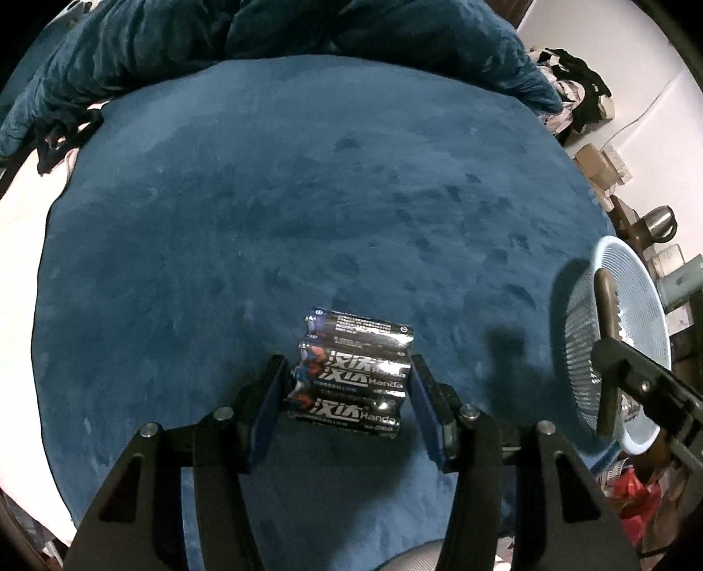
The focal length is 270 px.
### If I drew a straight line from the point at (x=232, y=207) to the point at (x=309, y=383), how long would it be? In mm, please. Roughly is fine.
About 188 millimeters, straight-line.

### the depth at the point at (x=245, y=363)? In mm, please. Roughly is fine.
172 millimeters from the camera.

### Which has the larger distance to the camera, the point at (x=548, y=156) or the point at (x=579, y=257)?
the point at (x=548, y=156)

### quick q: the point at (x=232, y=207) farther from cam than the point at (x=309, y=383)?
yes

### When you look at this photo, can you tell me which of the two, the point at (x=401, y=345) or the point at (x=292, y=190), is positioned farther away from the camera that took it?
The point at (x=292, y=190), by depth.

